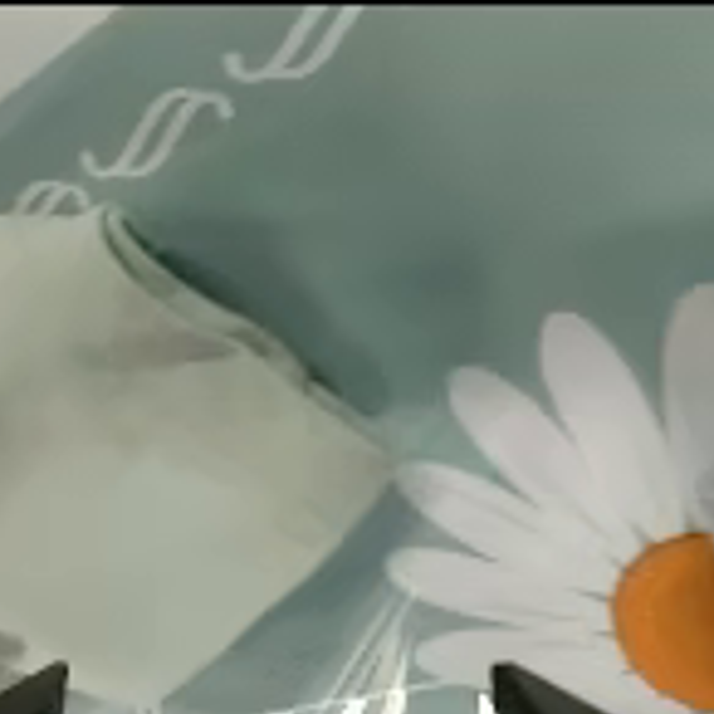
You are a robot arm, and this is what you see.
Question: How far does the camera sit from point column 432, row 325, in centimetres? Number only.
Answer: 18.8

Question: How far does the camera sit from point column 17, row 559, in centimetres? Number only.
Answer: 23.3

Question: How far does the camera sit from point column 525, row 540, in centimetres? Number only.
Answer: 20.0

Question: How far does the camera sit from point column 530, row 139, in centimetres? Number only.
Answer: 17.1

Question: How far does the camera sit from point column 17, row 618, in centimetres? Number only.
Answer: 23.7

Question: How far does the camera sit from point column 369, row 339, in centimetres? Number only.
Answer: 19.4

